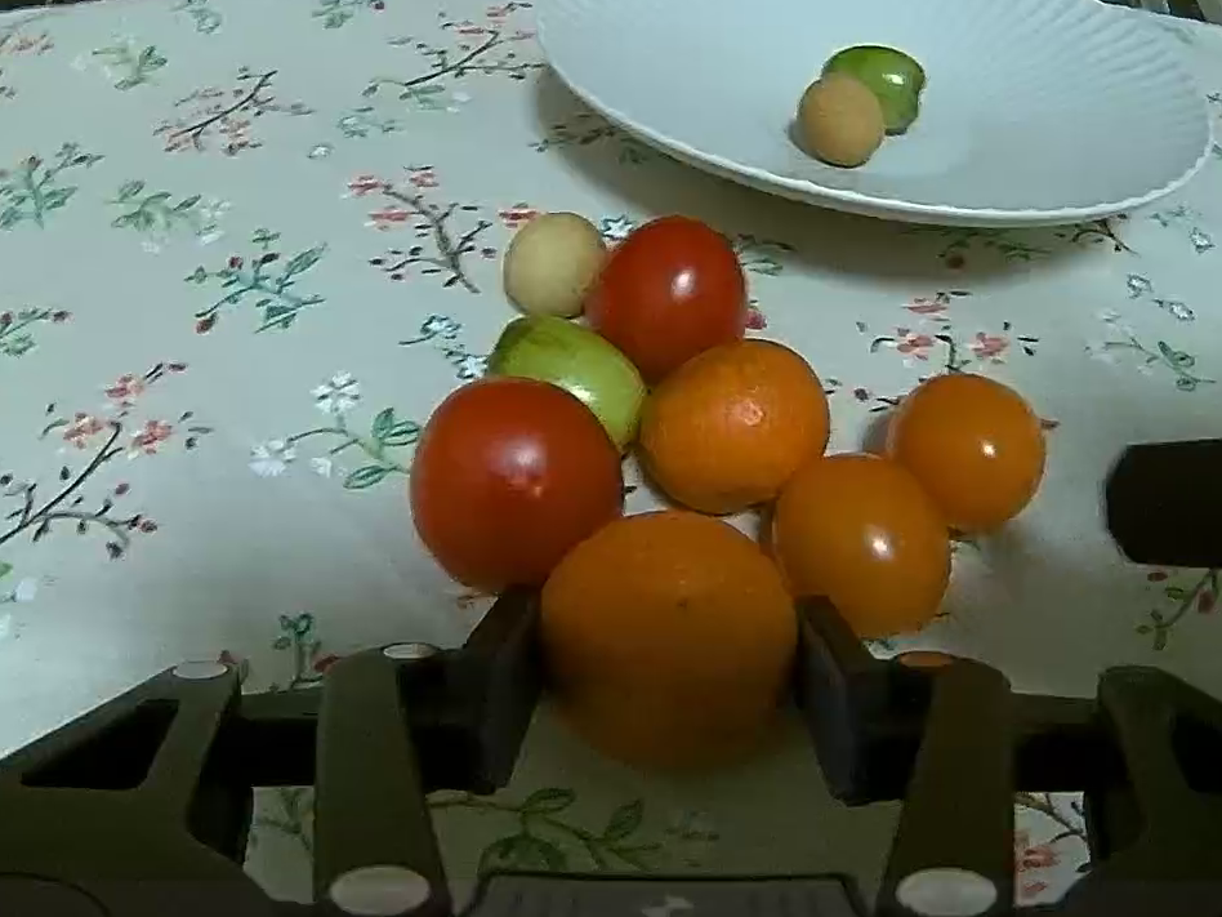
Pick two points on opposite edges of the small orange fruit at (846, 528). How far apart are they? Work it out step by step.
True size ≈ 3.5 cm
Edge pixels: (785, 487), (944, 594)
Apparent size = √((944 − 785)² + (594 − 487)²) = 192 px
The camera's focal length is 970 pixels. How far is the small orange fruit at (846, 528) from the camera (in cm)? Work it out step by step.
Distance from the camera = focal length × true size ÷ apparent size = 970 × 3.5 ÷ 192 = 17.7 cm
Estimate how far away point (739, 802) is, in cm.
14.9
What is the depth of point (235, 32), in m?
0.327
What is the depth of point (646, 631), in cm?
13.0
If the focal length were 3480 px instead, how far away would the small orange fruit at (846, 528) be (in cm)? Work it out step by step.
Distance from the camera = focal length × true size ÷ apparent size = 3480 × 3.5 ÷ 192 = 63.4 cm
